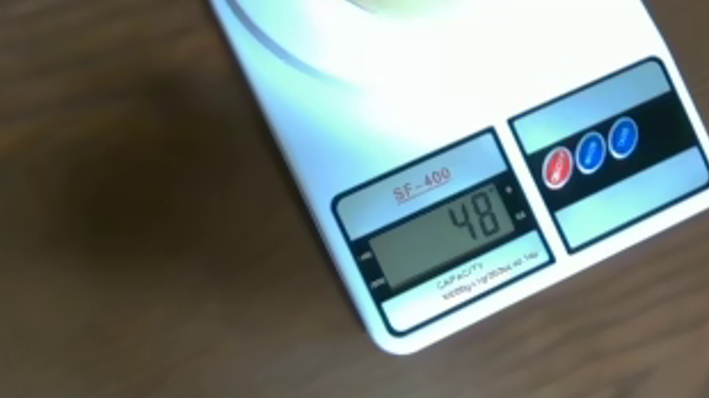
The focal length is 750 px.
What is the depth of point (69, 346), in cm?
27.1
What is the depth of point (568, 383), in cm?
28.4
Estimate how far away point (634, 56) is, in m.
0.28
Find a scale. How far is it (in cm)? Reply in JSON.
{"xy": [488, 129], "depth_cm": 27.4}
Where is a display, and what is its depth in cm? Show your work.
Location: (467, 220)
Edge pixels: (381, 264), (503, 207)
Size in the image = sqrt((503 - 381)**2 + (264 - 207)**2) = 135 px
True size ~ 5.0 cm
Depth = focal length * true size / size in the image = 750 * 5.0 / 135 = 27.8 cm
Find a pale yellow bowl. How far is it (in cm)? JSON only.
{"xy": [421, 1], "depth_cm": 22.5}
